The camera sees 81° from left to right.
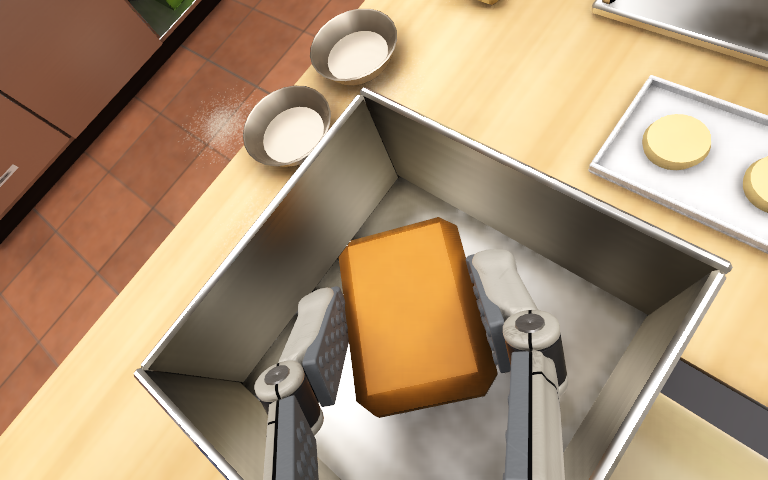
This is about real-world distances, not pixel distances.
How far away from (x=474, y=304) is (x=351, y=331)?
0.037 metres

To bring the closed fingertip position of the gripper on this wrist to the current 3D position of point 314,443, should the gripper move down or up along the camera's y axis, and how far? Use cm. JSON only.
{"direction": "down", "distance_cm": 2.4}

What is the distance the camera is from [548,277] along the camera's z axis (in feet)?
0.531

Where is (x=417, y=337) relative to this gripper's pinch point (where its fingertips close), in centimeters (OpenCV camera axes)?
(0.3, 0.5, -0.1)

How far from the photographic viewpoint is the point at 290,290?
0.167 meters

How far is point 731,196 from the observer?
0.339 metres

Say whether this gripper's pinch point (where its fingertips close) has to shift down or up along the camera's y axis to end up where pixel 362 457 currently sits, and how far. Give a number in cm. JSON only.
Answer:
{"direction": "down", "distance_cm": 5.2}

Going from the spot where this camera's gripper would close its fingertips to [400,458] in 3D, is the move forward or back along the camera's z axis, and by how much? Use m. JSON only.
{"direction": "forward", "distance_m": 0.025}

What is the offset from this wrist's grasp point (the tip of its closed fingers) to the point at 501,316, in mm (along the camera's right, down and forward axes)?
(20, -5, -24)

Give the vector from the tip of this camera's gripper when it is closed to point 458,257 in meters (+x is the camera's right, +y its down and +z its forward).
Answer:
(0.016, -0.017, 0.009)

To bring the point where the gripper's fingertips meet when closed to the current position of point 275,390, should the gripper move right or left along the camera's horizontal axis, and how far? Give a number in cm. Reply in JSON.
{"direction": "left", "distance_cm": 3.1}

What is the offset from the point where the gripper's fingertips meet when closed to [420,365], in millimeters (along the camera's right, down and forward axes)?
(3, 12, -5)

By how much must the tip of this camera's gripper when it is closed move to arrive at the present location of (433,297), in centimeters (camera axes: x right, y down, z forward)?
(0.8, -0.6, 0.3)

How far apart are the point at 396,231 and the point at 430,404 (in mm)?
53

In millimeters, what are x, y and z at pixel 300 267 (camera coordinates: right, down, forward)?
(-30, 10, 165)

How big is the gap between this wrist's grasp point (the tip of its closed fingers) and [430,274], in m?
0.015

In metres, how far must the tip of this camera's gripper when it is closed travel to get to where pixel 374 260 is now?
0.022

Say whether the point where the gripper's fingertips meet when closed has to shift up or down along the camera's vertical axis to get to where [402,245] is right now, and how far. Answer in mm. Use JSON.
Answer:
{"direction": "up", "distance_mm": 21}

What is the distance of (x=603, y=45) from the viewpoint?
0.416 meters

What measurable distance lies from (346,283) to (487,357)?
0.158 ft
